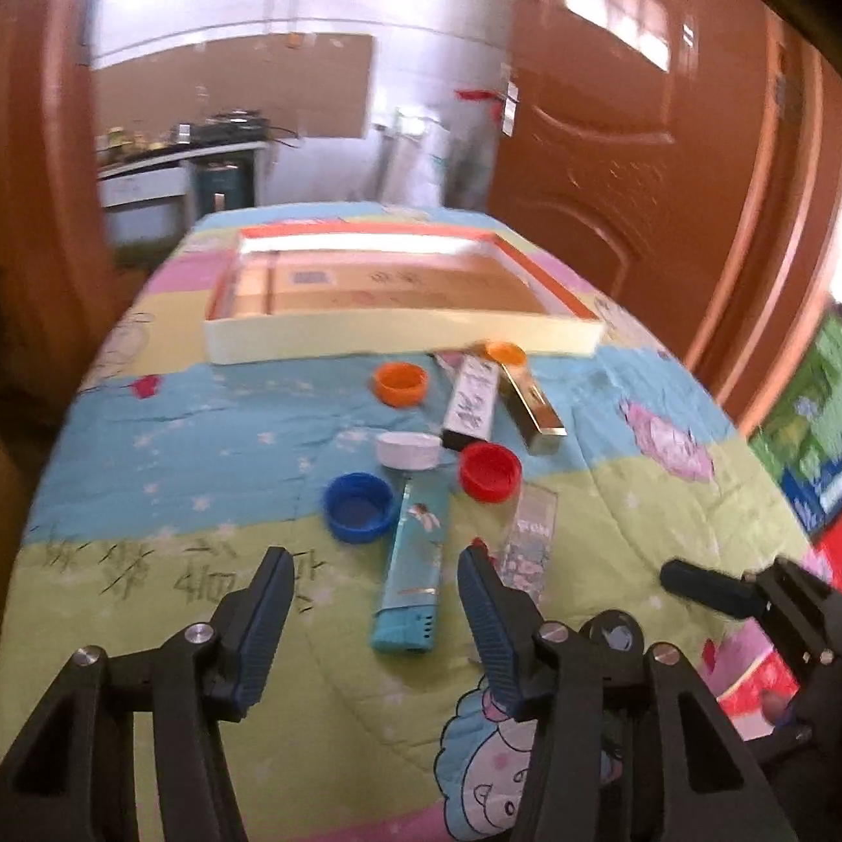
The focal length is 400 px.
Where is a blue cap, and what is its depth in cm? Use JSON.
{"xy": [357, 506], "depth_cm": 17.2}
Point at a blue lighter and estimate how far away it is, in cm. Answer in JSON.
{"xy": [411, 570], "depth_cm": 14.6}
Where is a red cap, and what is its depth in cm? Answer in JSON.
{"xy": [489, 472], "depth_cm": 18.9}
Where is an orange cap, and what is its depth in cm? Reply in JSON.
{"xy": [399, 383], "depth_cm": 23.3}
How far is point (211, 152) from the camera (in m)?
1.155
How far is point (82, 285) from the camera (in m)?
0.221
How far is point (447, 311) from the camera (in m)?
0.246
